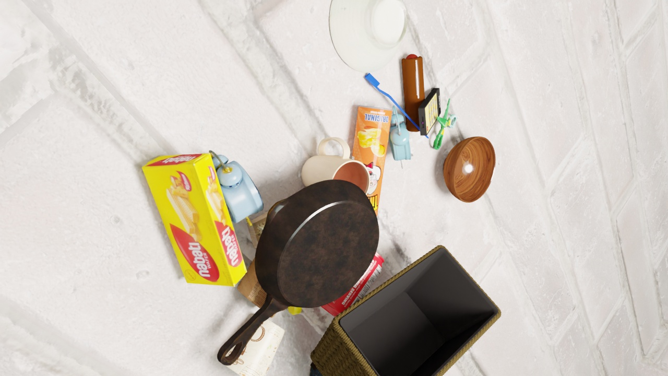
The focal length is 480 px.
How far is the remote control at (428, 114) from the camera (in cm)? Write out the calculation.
Edge pixels: (438, 88), (421, 135)
Real size across the line of sight ≈ 10.0 cm
Size in pixels = √((438 − 421)² + (135 − 88)²) = 50 px
Distance from the camera = focal length × real size ÷ size in pixels = 480 × 10.0 ÷ 50 = 96.0 cm
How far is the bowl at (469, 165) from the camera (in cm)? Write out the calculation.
Edge pixels: (469, 137), (469, 202)
Real size across the line of sight ≈ 14.5 cm
Size in pixels = 202 − 137 = 65 px
Distance from the camera = focal length × real size ÷ size in pixels = 480 × 14.5 ÷ 65 = 107.1 cm
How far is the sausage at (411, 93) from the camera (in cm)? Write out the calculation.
Edge pixels: (411, 54), (416, 131)
Real size across the line of sight ≈ 15.3 cm
Size in pixels = √((416 − 411)² + (131 − 54)²) = 77 px
Distance from the camera = focal length × real size ÷ size in pixels = 480 × 15.3 ÷ 77 = 95.4 cm
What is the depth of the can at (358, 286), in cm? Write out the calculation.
Edge pixels: (329, 313), (384, 260)
Real size across the line of sight ≈ 14.8 cm
Size in pixels = √((384 − 329)² + (313 − 260)²) = 76 px
Distance from the camera = focal length × real size ÷ size in pixels = 480 × 14.8 ÷ 76 = 93.5 cm
